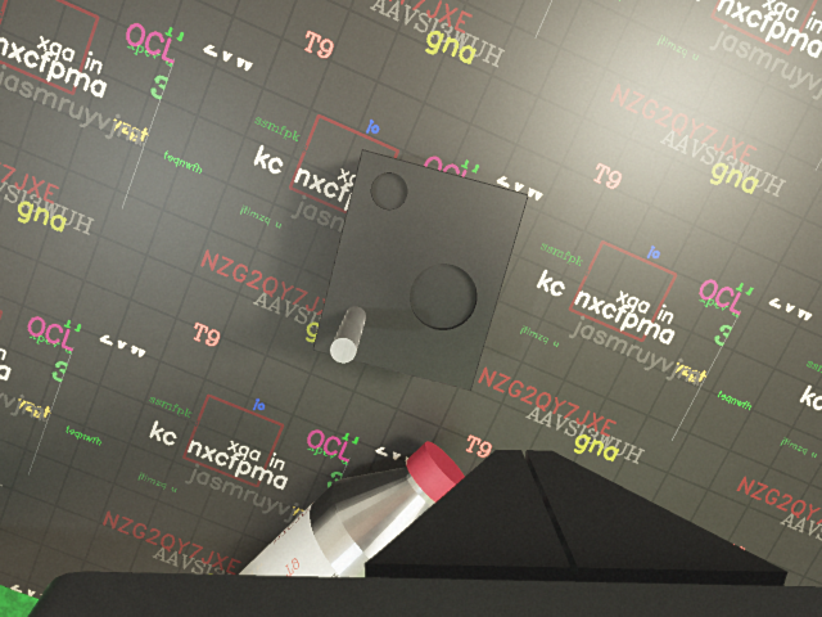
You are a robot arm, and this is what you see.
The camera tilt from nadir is 11°.
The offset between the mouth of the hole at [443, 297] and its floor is 0.4cm.
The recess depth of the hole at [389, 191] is 0.5cm.
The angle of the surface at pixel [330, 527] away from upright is 41°.
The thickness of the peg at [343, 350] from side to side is 0.8cm.
